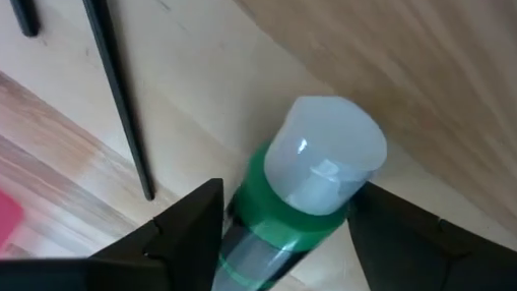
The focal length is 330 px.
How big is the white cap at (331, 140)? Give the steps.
Physical size ~ 3.2 cm
Opposite edges: (280, 196), (360, 109)
Size in the image = sqrt((360 - 280)**2 + (196 - 109)**2) = 118 px
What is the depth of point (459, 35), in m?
0.08
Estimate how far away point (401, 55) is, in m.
0.09
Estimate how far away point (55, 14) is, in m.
0.11
